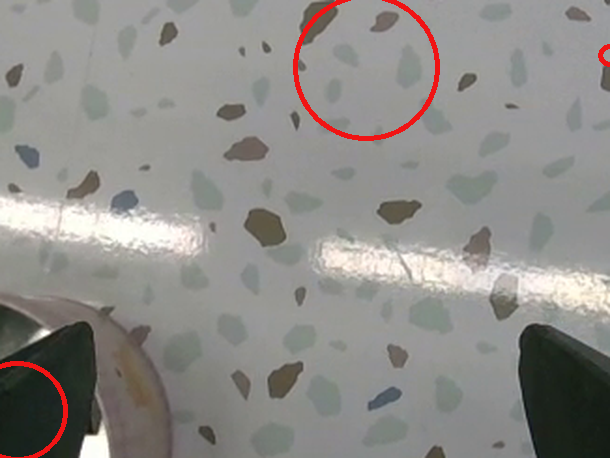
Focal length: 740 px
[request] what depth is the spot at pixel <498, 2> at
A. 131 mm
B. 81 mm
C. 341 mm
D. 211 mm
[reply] C. 341 mm
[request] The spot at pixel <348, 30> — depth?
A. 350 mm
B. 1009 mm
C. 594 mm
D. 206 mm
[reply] A. 350 mm
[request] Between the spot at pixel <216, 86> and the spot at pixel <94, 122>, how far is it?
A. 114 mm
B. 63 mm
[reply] B. 63 mm
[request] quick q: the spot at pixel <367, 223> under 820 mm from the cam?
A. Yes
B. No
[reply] A. Yes
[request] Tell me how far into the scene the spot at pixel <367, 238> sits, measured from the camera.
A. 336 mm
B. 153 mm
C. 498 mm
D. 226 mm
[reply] A. 336 mm
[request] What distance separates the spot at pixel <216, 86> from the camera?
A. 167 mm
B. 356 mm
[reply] B. 356 mm
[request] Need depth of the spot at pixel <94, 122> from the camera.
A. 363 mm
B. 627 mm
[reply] A. 363 mm
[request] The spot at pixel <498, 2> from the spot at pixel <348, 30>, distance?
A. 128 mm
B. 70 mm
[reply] B. 70 mm
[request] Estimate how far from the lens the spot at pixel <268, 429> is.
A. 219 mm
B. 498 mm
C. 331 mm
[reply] C. 331 mm
